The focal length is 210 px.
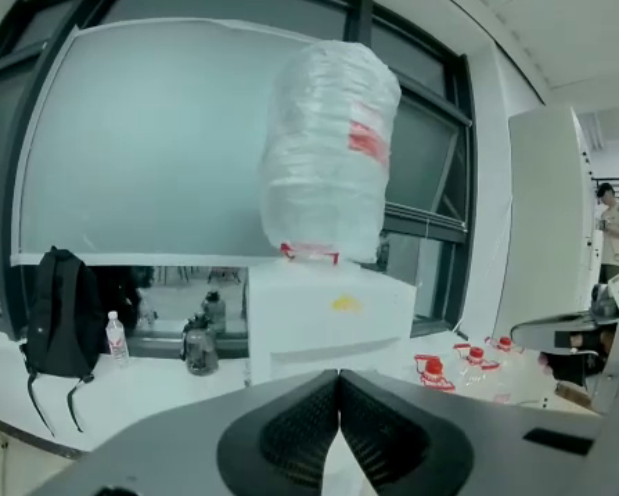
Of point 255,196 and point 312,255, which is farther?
point 255,196

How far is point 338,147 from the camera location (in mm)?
322

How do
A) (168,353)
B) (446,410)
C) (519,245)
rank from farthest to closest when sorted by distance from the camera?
1. (519,245)
2. (168,353)
3. (446,410)

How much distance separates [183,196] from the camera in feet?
2.635

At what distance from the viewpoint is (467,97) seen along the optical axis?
43.87 inches

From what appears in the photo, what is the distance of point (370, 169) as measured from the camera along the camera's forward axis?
0.345m

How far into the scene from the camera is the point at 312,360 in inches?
12.36

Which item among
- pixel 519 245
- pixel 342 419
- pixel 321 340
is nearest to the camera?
pixel 342 419

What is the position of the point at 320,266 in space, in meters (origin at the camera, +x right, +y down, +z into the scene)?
(0.020, 0.034, 0.378)

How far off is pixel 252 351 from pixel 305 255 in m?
0.175

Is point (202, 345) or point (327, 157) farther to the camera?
point (202, 345)

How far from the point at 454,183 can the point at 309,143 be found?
1.384 m

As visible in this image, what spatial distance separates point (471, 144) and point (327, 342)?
1611 millimetres

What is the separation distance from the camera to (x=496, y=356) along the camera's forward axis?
2.271 feet

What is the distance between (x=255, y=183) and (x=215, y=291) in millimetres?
578

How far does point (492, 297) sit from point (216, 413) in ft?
4.768

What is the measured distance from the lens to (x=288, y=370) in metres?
0.308

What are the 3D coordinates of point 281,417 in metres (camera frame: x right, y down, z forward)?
(-0.011, 0.060, 0.062)

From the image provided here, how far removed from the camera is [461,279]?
1.162m

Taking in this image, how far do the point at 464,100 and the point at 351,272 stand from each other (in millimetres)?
1730

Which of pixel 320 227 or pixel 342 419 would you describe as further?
pixel 320 227

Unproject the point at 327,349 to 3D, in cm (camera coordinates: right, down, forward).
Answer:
(2.6, 15.8, 30.2)

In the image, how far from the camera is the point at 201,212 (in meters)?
0.829
